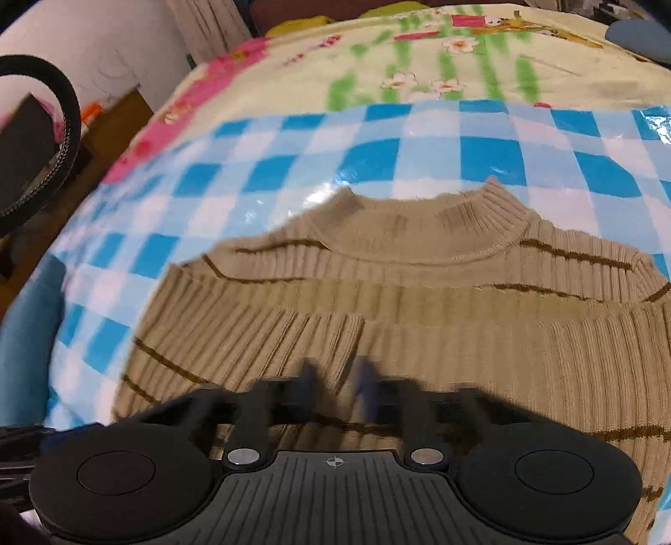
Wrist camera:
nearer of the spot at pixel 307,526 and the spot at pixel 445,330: the spot at pixel 307,526
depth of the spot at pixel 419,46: 336 mm
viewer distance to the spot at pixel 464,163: 227 mm
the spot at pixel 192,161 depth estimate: 369 mm
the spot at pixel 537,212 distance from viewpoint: 186 mm
